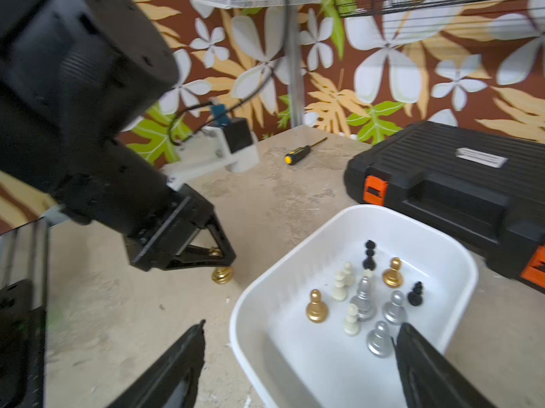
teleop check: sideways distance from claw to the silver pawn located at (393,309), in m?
0.106 metres right
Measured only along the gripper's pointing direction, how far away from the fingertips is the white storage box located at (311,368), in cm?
8.0 centimetres
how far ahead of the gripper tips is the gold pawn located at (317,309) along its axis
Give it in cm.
12.7 centimetres
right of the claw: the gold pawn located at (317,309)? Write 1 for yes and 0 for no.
1
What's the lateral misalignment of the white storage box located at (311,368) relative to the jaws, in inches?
0.4 inches right
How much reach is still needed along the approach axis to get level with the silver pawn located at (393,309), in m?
0.125 metres
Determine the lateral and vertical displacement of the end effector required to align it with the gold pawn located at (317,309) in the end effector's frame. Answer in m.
0.020 metres right, 0.133 metres down
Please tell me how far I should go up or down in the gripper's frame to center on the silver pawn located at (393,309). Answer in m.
0.130 metres down
